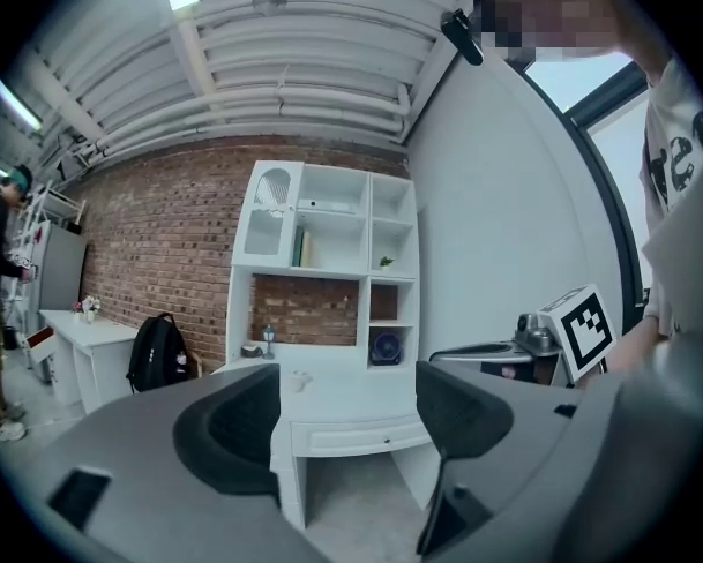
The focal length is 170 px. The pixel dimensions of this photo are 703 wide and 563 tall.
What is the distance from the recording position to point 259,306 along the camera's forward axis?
3.637 ft

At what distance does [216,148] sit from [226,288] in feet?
4.450

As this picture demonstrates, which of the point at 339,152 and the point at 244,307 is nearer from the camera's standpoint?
the point at 244,307

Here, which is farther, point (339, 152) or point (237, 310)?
point (339, 152)

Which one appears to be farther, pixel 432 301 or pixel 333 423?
pixel 432 301

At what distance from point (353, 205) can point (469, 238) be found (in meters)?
0.683

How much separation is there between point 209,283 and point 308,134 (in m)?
1.534

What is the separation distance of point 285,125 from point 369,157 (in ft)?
2.643

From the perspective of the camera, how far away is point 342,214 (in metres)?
0.938

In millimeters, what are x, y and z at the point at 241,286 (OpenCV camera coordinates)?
(-627, 30, 907)

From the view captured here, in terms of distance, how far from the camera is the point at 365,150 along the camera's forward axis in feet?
4.666

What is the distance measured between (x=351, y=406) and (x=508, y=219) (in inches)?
41.14

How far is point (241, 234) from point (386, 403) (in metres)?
1.037

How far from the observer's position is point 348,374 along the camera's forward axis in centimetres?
85.9

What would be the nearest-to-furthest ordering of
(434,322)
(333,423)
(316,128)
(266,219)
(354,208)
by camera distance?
(333,423), (266,219), (354,208), (434,322), (316,128)

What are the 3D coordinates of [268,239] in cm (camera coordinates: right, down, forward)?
(-43.5, -22.1, 85.2)

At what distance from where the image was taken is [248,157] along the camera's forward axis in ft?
3.932

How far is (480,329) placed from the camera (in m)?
0.748

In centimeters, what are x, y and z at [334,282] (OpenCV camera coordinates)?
(-12.1, 0.4, 121.6)

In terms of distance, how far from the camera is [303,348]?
1049 millimetres

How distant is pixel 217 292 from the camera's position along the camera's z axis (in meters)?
1.065

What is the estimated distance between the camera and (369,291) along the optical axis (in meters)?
0.919

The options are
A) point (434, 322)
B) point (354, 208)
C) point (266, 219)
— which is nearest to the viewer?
point (266, 219)
